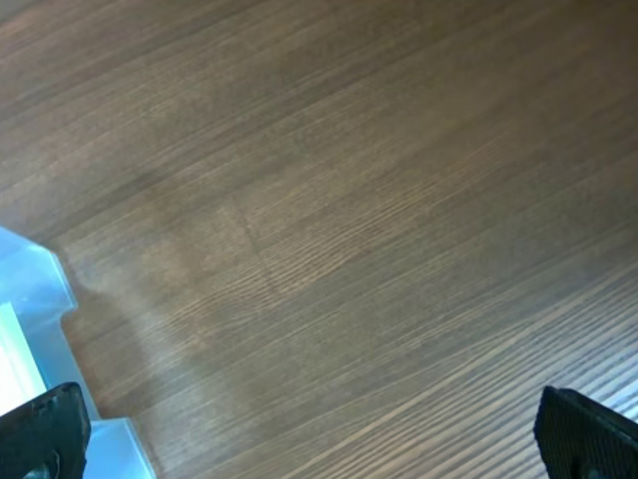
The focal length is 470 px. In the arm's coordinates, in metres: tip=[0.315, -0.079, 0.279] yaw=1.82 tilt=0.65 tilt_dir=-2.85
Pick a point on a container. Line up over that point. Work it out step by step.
Container: at (13, 272)
Where the gripper would land: (337, 358)
Offset right in the picture ≈ -0.231 m
Offset up in the picture ≈ 0.059 m
Picture right, in the arm's axes = (cos(yaw), sin(yaw)) = (cos(1.82), sin(1.82)) = (-0.247, 0.969)
Picture up, in the arm's axes = (-sin(yaw), cos(yaw)) = (-0.969, -0.247)
Move = offset right · picture right + offset up · picture up = -0.231 · (-0.247, 0.969) + 0.059 · (-0.969, -0.247) = (0.000, -0.238) m
Target = tip + move = (0.315, -0.079) + (0.000, -0.238) = (0.315, -0.317) m
Length of the move = √(0.000² + (-0.238)²) = 0.238 m
Lined up before the move (within 0.02 m)? 0.238 ≥ 0.02, so no
